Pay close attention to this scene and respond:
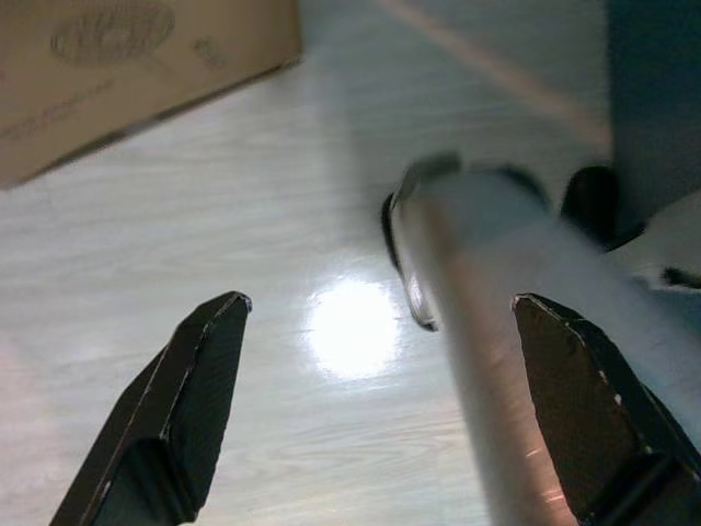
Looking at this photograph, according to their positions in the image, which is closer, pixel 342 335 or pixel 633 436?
pixel 633 436

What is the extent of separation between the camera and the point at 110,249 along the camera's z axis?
606 mm

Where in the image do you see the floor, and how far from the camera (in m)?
[275, 219], 0.605 m

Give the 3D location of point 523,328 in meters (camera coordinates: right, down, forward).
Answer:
(0.041, 0.016, 0.110)

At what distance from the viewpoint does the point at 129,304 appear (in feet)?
2.02

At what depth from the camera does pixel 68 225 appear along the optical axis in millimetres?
600

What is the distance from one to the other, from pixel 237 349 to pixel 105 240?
1.942 ft

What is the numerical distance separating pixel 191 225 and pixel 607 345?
23.31 inches

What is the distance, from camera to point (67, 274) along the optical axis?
60.9 centimetres

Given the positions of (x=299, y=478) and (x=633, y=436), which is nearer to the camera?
(x=633, y=436)

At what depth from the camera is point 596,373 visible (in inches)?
3.05

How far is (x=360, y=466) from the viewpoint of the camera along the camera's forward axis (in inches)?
25.75

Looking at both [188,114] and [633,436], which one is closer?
[633,436]

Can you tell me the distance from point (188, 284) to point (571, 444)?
593 mm

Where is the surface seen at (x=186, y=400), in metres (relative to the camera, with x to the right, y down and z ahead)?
(-0.027, 0.023, 0.073)

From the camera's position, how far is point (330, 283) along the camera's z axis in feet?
2.05

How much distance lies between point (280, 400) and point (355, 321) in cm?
15.6

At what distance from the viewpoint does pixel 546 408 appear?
0.10 meters
